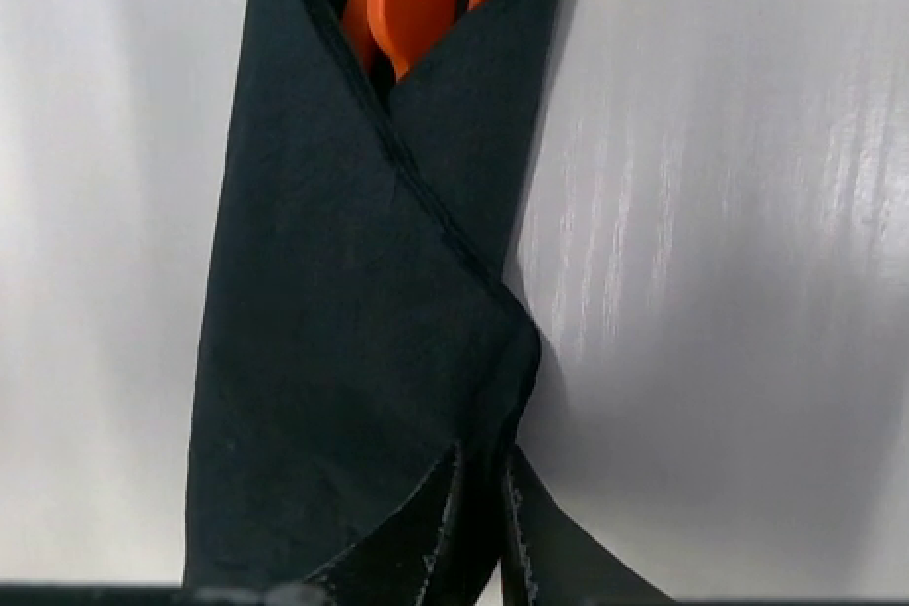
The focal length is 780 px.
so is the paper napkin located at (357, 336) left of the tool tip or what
yep
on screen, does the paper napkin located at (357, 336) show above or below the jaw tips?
above
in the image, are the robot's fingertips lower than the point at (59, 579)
nope
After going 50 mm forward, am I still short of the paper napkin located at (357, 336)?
nope
